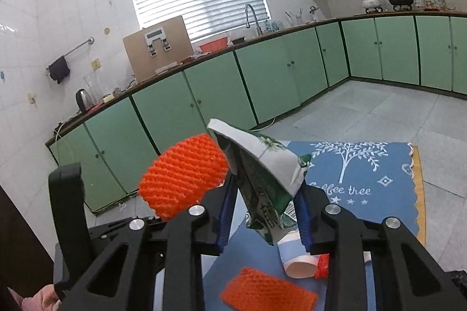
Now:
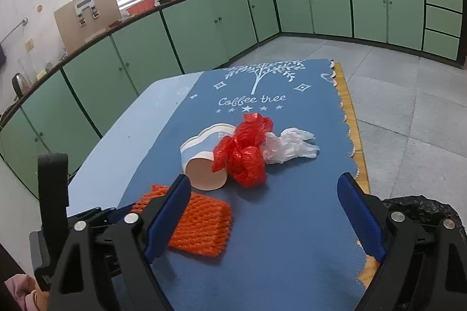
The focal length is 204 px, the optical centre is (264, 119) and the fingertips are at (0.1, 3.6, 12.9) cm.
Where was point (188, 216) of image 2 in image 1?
[279, 298]
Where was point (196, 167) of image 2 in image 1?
[298, 268]
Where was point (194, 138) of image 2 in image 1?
[291, 233]
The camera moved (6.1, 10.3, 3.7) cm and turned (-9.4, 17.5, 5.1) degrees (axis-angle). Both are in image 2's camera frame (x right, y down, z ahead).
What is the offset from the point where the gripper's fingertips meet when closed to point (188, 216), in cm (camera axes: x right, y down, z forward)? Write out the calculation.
Same point in image 1: (279, 298)
Lens distortion: too large to triangulate
Depth by eye ≈ 17.5 cm
Right of the camera ≈ -7.5 cm
Down from the camera ≈ 9.5 cm
From the fingertips = (right, down, depth) − fingertips = (-7.5, 9.5, 17.5) − (0.1, 3.6, 12.9) = (-7.6, 5.9, 4.6) cm
Would the fingertips close on that exact spot? no
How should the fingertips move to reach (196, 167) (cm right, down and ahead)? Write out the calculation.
Same point in image 1: (298, 268)
Lens distortion: too large to triangulate
Depth by eye ≈ 21.1 cm
Right of the camera ≈ -7.5 cm
Down from the camera ≈ 5.3 cm
From the fingertips = (right, down, depth) − fingertips = (-7.5, 5.3, 21.1) − (0.1, 3.6, 12.9) = (-7.6, 1.7, 8.2) cm
Would the fingertips close on that exact spot? no
